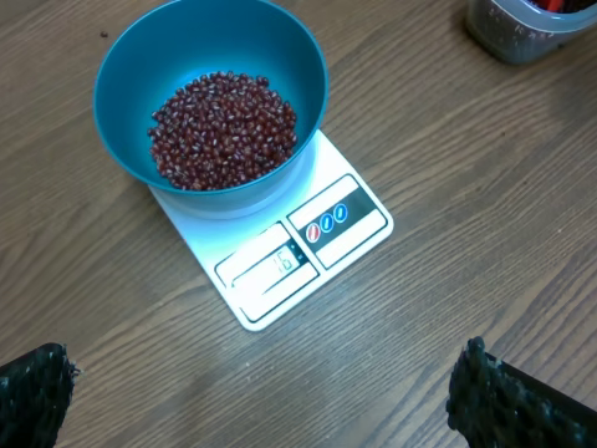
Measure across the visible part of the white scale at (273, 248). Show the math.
Physical size ≈ 15.1 cm
Opposite edges: (200, 263), (347, 163)
Size in the image = √((347 − 200)² + (263 − 163)²) = 178 px
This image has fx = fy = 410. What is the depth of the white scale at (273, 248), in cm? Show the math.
Depth = focal length × physical size / size in the image = 410 × 15.1 / 178 = 34.8 cm
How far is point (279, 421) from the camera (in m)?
0.308
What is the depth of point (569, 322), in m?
0.319
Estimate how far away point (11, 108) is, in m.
0.414
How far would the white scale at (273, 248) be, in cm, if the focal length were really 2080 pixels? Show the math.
Depth = focal length × physical size / size in the image = 2080 × 15.1 / 178 = 176.4 cm
